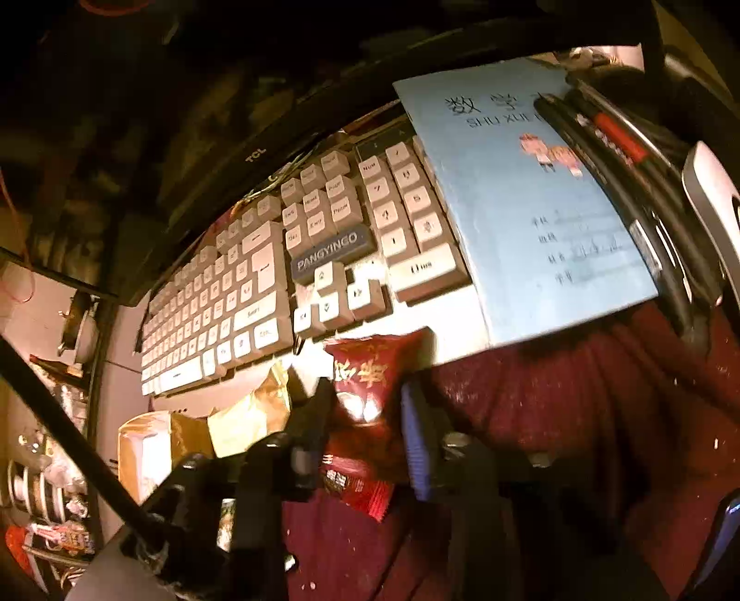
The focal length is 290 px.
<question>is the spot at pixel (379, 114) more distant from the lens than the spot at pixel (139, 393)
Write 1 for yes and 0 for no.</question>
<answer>0</answer>
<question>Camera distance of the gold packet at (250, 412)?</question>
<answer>Around 15.1 cm</answer>
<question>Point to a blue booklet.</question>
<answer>(523, 199)</answer>
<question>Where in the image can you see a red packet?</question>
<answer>(366, 384)</answer>
